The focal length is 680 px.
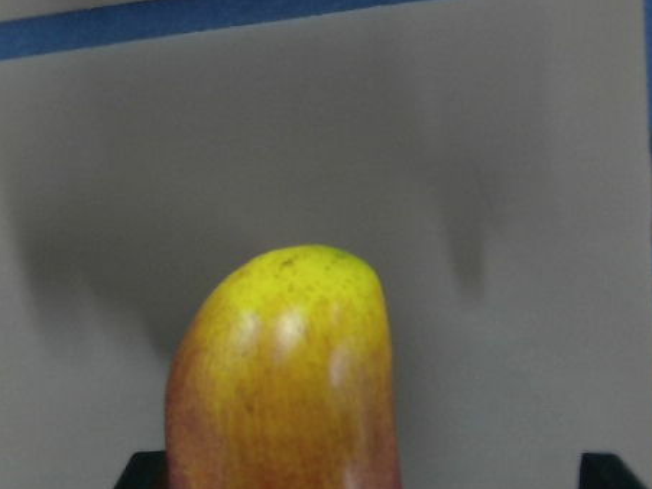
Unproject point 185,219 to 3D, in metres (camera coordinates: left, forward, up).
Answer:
(0.040, 0.194, 0.007)

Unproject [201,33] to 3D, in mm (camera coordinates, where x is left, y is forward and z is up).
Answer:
(34, 183, 57)

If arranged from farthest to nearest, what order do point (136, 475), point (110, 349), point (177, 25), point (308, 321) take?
1. point (110, 349)
2. point (177, 25)
3. point (308, 321)
4. point (136, 475)

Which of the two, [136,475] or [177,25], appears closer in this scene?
[136,475]

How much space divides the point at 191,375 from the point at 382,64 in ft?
0.326

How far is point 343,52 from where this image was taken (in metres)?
0.188

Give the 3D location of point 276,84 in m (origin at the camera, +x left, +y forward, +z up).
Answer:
(0.014, 0.188, 0.044)

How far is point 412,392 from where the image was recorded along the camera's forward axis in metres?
0.213

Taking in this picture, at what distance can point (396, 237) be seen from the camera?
0.661 ft

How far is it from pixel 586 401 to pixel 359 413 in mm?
102

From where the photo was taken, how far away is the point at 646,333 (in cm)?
21.7

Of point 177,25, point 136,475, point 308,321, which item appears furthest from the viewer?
point 177,25

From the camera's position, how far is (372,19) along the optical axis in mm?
186

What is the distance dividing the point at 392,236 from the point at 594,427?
0.095 m

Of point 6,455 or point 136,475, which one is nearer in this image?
point 136,475

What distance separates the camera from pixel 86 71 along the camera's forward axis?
0.182 metres

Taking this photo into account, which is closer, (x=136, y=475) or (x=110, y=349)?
(x=136, y=475)

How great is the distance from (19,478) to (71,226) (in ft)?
0.271

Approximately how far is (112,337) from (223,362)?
0.064 metres

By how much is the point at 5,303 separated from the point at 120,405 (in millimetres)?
46

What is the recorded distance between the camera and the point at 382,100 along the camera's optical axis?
192mm

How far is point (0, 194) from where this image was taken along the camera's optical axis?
188 millimetres

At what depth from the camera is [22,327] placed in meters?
0.197
